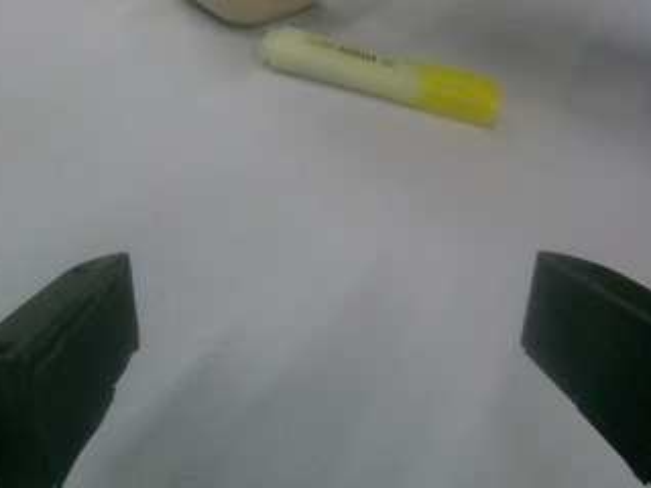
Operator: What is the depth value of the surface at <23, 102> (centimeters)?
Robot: About 18.2 cm
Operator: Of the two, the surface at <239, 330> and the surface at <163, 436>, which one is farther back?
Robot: The surface at <239, 330>
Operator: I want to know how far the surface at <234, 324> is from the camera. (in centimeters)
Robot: About 13.9 cm
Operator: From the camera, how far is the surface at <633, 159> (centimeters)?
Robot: About 23.0 cm
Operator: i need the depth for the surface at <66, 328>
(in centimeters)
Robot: About 6.5 cm
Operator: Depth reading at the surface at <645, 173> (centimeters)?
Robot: About 22.5 cm
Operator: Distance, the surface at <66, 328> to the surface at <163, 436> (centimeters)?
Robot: About 6.4 cm
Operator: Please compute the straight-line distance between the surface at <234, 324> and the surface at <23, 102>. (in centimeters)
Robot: About 14.2 cm
